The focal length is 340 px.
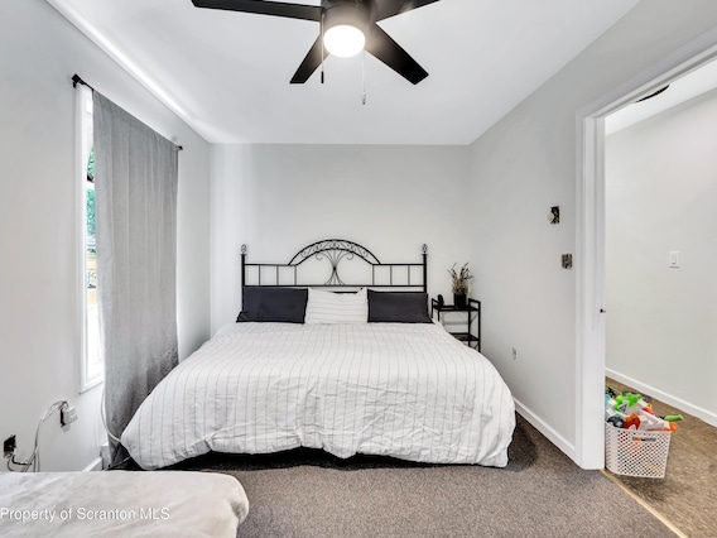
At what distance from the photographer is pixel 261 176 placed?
3677mm

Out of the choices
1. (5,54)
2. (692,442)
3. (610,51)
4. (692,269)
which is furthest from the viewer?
(692,269)

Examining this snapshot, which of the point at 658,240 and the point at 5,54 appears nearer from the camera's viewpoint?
the point at 5,54

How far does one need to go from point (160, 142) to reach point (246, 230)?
1.31m

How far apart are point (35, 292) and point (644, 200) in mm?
4466

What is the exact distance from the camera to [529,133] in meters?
2.62

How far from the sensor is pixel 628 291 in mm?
3327

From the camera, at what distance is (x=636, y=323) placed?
323 cm

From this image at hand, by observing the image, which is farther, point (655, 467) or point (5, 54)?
point (655, 467)

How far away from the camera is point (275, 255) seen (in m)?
3.73

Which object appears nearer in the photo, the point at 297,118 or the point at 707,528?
the point at 707,528

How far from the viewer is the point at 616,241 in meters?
3.43

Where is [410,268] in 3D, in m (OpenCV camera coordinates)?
(0.58, -0.01, 3.79)

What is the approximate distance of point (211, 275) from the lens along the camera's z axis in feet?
12.1

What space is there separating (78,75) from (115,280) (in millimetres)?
1138

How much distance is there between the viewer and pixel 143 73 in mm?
2283

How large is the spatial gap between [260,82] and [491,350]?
311 centimetres

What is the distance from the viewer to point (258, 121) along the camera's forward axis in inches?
120

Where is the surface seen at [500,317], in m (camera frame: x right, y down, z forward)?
(1.32, 0.45, 3.17)

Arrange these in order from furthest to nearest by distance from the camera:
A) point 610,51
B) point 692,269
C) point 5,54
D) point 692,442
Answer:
point 692,269 → point 692,442 → point 610,51 → point 5,54

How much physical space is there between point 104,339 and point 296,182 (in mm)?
2371

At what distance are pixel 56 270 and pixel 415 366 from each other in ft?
6.51

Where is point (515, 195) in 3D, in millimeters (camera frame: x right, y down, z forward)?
(1307, -617, 2825)
